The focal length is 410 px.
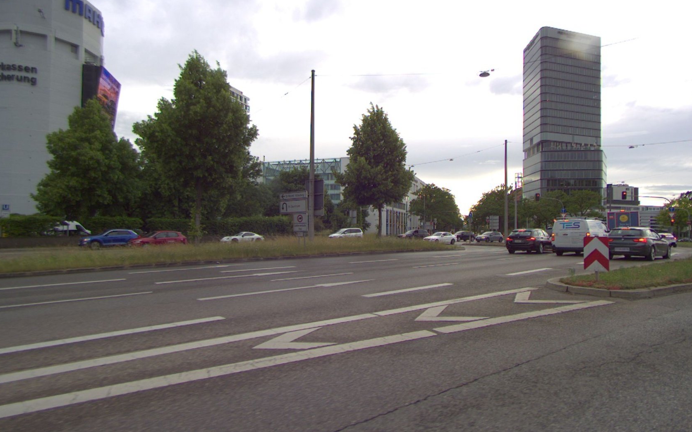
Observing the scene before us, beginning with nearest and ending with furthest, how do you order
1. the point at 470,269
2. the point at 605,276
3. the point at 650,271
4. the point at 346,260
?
the point at 605,276, the point at 650,271, the point at 470,269, the point at 346,260

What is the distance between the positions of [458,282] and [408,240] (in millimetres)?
19119

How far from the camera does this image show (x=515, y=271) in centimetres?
1179

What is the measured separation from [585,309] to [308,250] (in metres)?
16.4

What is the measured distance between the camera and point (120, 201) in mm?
44364

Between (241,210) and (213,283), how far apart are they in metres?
42.7

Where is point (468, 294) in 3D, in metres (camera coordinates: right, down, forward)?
(2.30, 1.41, 7.73)

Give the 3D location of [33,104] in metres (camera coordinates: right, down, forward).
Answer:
(-43.24, -14.90, 54.91)

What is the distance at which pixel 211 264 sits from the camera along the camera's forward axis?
15.2m

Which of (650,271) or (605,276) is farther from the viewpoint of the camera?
(650,271)

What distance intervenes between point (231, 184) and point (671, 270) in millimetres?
17699

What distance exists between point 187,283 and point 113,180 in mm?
33548

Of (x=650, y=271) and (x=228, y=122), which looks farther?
(x=228, y=122)

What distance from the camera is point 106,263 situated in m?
15.0

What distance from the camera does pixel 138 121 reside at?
17.6 metres

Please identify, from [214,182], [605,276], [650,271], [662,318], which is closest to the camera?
[662,318]

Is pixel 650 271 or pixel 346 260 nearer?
pixel 650 271

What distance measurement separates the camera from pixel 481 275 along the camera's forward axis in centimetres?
1083

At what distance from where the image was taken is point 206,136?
19.2 metres

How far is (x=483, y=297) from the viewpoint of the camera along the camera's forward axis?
7523 millimetres

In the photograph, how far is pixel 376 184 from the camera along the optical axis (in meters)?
28.1

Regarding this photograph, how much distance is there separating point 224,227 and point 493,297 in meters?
41.5

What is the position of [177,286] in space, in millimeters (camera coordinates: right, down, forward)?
(-3864, 1543, 9185)
